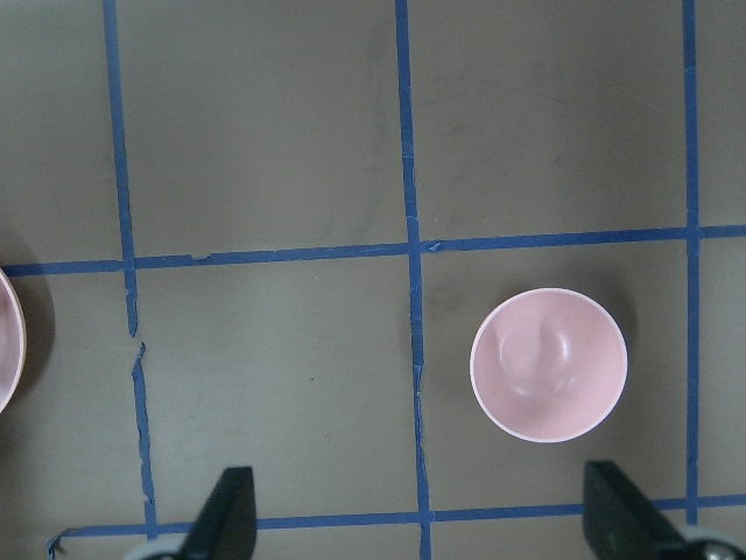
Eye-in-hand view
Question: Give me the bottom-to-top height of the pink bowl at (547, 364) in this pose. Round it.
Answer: About 5 centimetres

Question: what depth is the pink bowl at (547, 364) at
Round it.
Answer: About 46 centimetres

